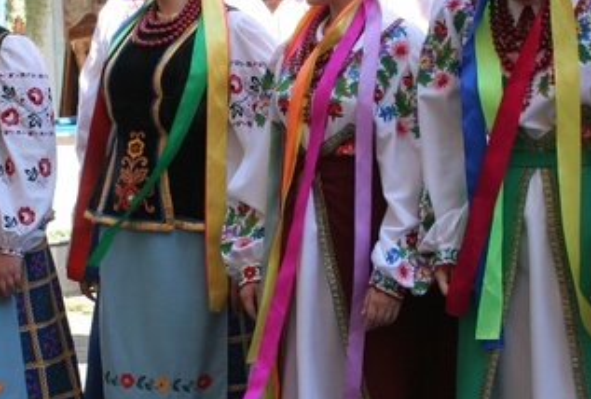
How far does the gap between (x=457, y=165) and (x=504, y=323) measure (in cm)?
45

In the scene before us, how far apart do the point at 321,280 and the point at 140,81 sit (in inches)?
37.1

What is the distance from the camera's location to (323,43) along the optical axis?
5.25 m

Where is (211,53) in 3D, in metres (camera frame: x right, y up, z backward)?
(-0.26, 0.45, -5.62)

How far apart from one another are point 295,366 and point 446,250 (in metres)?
0.63

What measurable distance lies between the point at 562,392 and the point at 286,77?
1260mm

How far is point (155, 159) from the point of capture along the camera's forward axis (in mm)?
5654

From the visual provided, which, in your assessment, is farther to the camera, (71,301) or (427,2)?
(71,301)

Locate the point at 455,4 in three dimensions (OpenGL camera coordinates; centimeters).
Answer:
(44, 53, -497)

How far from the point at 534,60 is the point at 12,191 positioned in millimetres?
1878

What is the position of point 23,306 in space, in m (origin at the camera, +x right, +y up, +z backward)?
(-0.89, -0.35, -6.00)

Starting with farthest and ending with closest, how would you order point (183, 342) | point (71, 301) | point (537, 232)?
point (71, 301), point (183, 342), point (537, 232)

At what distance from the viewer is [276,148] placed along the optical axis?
5.36 metres

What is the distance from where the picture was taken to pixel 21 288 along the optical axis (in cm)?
598

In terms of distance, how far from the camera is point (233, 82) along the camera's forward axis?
5.64 metres

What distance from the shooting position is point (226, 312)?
224 inches

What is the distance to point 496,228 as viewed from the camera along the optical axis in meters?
4.82

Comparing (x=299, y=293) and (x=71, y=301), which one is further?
(x=71, y=301)

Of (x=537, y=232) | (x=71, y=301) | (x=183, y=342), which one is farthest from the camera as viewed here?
(x=71, y=301)

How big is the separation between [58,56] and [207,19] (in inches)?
395

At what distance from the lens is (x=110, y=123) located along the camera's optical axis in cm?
591

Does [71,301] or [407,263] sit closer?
[407,263]

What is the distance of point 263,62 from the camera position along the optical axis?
5693mm
